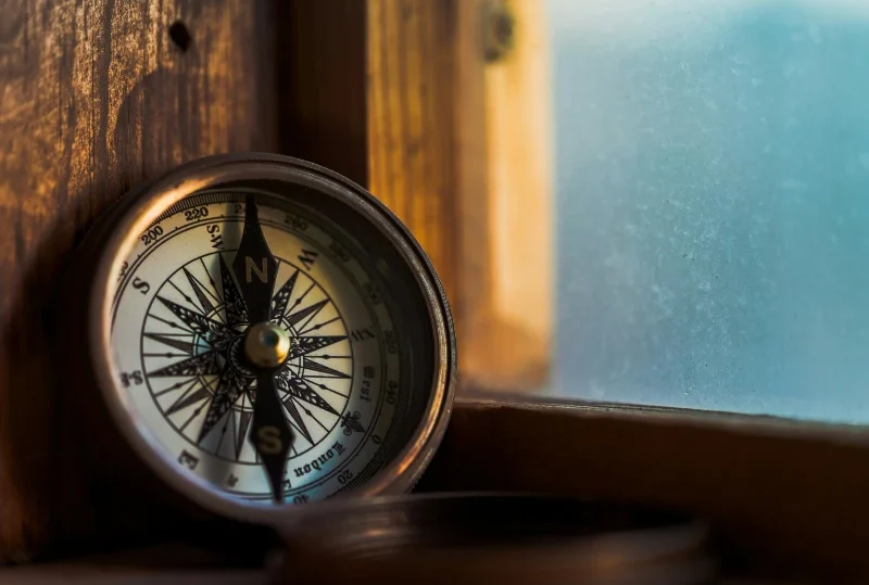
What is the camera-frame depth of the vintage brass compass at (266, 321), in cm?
41.3
